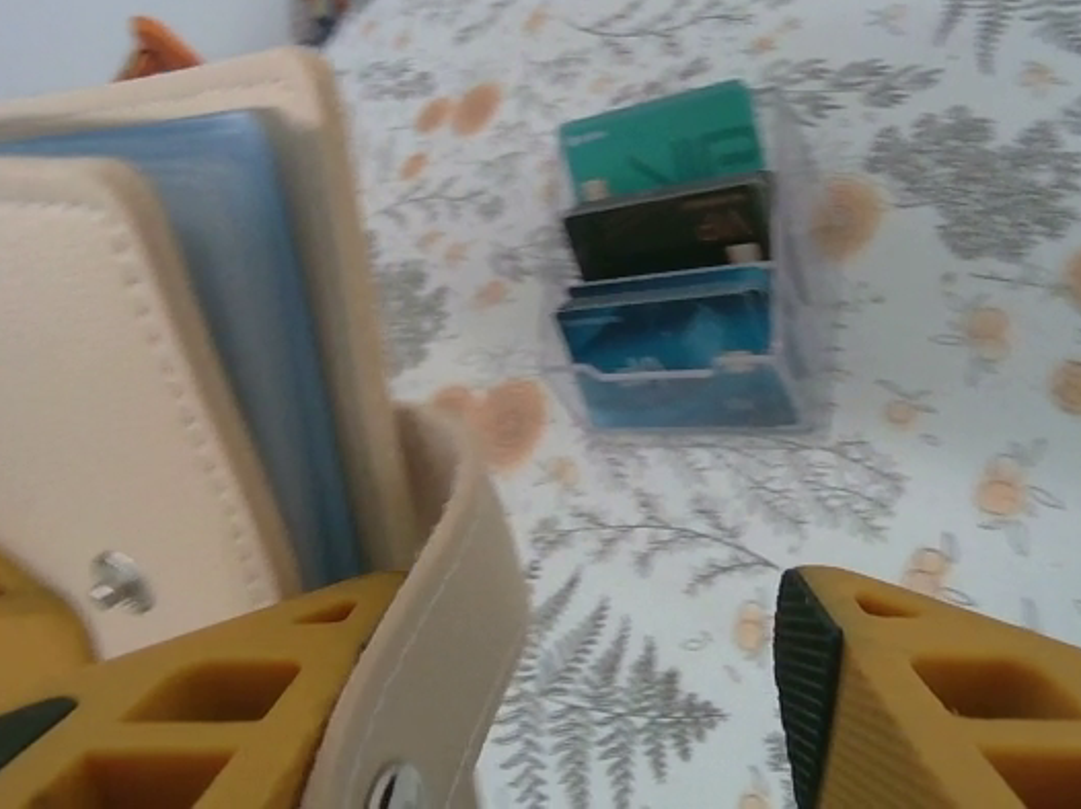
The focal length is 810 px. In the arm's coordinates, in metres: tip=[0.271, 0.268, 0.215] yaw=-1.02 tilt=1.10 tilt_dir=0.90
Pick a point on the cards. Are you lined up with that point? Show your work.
Cards: pixel (677, 259)
Where the gripper would land if lowered straight down: (605, 609)
Error right in the picture: about -0.065 m, ignoring height (the point only appears right of the landing spot because of the viewpoint)
Error up in the picture: about 0.157 m
Picture right, in the arm's axes = (cos(yaw), sin(yaw)) = (cos(-1.02), sin(-1.02)) = (0.523, -0.852)
Picture up, in the arm's axes = (-sin(yaw), cos(yaw)) = (0.852, 0.523)
Move = error right * picture right + error up * picture up = -0.065 * (0.523, -0.852) + 0.157 * (0.852, 0.523) = (0.100, 0.137) m
Target = tip + move = (0.271, 0.268) + (0.100, 0.137) = (0.371, 0.405) m
Length of the move = sqrt(0.100^2 + 0.137^2) = 0.170 m
Lined up (within 0.02 m)? 0.170 >= 0.02, so no
